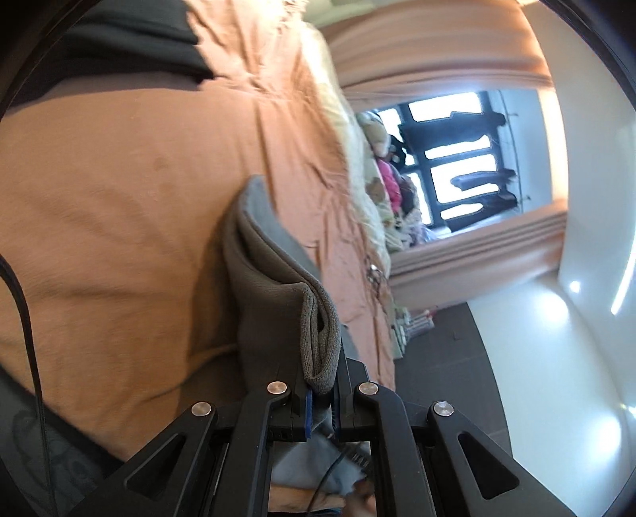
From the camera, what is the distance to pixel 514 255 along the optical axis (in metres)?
1.581

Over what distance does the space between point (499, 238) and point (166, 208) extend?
207.1 centimetres

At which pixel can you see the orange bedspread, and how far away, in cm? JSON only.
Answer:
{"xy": [119, 179], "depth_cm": 13.5}

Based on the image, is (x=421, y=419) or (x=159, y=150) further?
(x=159, y=150)

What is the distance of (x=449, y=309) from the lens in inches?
81.03

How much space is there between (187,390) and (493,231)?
2025mm

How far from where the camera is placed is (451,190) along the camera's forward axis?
2183 millimetres

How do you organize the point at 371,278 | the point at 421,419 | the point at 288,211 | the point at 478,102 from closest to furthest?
the point at 421,419 < the point at 288,211 < the point at 371,278 < the point at 478,102

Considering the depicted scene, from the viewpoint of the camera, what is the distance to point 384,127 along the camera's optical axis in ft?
4.718

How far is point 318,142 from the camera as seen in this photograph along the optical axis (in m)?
0.844

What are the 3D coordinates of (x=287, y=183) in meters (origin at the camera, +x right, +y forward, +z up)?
(-0.067, 0.508, 0.203)

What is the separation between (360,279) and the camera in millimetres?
906

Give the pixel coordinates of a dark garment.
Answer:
(119, 44)

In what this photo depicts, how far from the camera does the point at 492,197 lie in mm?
1847

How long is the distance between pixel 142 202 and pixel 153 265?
55 millimetres

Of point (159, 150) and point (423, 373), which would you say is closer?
point (159, 150)

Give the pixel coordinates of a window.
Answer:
(457, 159)

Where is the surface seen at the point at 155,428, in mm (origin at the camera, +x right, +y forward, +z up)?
(-112, 115, -105)

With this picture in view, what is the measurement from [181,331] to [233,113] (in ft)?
1.199

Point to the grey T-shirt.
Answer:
(274, 286)

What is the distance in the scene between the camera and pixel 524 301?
65.90 inches
